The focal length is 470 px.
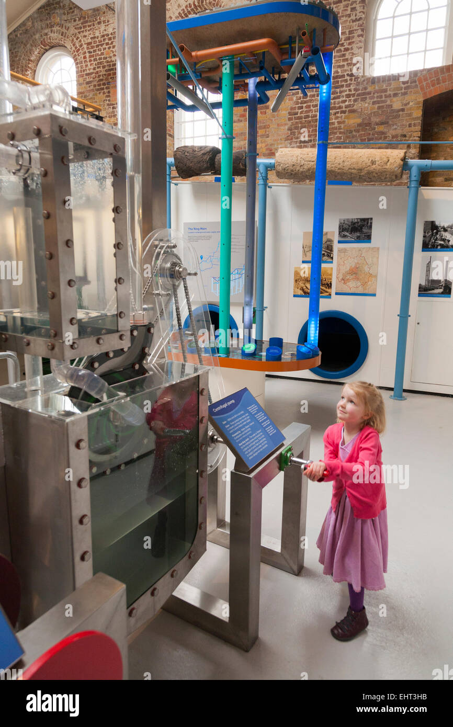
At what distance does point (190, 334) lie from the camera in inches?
72.4

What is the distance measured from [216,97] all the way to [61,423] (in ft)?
24.0

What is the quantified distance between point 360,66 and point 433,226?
2650mm

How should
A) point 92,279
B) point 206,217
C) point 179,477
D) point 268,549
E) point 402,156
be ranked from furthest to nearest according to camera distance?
point 206,217, point 402,156, point 268,549, point 179,477, point 92,279

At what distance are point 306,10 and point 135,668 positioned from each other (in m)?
3.61

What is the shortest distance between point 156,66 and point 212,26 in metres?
1.93

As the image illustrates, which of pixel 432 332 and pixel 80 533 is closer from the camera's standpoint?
pixel 80 533

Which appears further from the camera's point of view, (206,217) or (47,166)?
(206,217)

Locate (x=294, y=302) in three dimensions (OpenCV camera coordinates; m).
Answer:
(0.85, -0.77, 5.92)

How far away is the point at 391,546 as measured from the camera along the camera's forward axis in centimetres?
250

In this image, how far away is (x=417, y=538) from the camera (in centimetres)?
257

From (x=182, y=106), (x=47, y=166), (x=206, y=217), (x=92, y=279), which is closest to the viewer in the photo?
(x=47, y=166)

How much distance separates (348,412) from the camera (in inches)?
73.2

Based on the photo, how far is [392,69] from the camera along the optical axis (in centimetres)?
620

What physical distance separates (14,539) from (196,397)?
0.68 m

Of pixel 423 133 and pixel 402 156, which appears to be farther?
pixel 423 133

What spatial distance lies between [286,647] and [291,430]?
0.90m

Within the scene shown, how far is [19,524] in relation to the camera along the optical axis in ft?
4.06

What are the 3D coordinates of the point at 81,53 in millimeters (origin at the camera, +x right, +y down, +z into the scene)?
(-2488, -5312, 8062)

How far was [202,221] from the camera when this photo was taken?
619 centimetres

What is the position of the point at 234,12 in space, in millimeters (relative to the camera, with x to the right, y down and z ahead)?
(51, -2224, 2982)

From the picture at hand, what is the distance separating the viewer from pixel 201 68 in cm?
371

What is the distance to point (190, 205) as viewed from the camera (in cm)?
620
